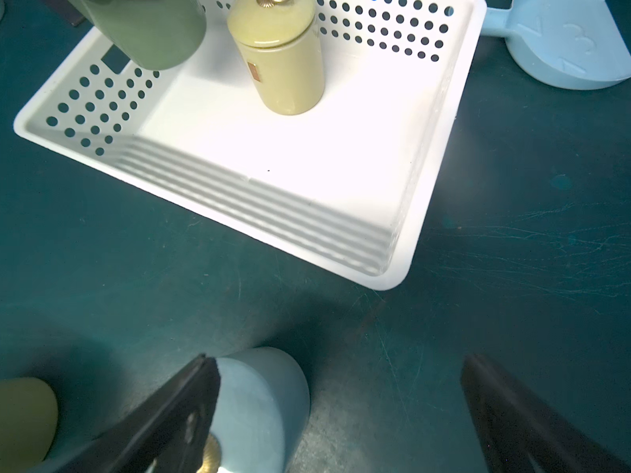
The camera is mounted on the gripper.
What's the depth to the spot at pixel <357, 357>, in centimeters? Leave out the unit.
23.1
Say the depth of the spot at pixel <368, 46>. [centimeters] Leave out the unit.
29.6
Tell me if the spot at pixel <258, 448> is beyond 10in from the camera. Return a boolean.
false
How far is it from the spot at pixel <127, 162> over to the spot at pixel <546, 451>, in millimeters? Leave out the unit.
388
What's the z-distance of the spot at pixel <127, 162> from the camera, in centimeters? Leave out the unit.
31.3
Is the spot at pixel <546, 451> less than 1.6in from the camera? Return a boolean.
false
